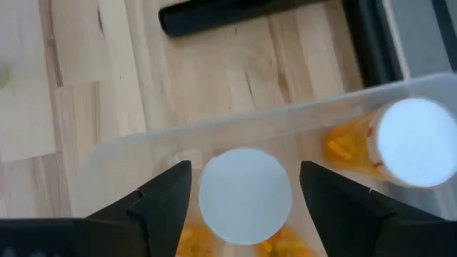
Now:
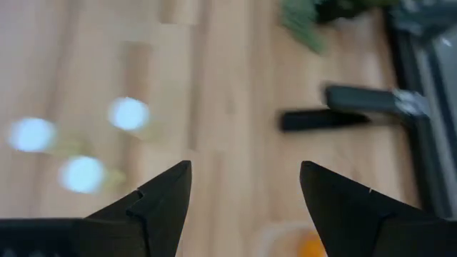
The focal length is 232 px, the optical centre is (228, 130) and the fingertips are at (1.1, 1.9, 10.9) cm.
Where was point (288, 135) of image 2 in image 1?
[182, 41]
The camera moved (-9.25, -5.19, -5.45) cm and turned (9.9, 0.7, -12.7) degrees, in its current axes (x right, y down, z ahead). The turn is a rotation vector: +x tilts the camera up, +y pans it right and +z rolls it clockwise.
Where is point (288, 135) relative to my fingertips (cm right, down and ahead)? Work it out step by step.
Same point in image 1: (182, 41)
Lens distortion: small
With the camera's turn undone = (182, 41) rotated by (-9.9, -0.7, 12.7) degrees = (197, 76)
Disparity in x = 197 − 288 = -91 px
Pixels from centre = 197 − 228 = -31 px
Depth = (focal length × move right − pixels from centre × move ahead) ÷ disparity = (232 × (-9.25) − (-31) × (-5.45)) ÷ (-91) = (-2146 − 168.95) ÷ (-91) = -2314.95 ÷ (-91) = 25.4 cm
Right of the camera = (x − centre x) × depth ÷ focal length = (288 − 228) × 25.4 ÷ 232 = 6.6 cm
Down from the camera = (y − centre y) × depth ÷ focal length = (135 − 130) × 25.4 ÷ 232 = 0.5 cm
From the fingertips = (right, down, depth) − fingertips = (6.6, 0.5, 25.4) − (1.1, 1.9, 10.9) = (5.5, -1.4, 14.5) cm
Between the fingers? no
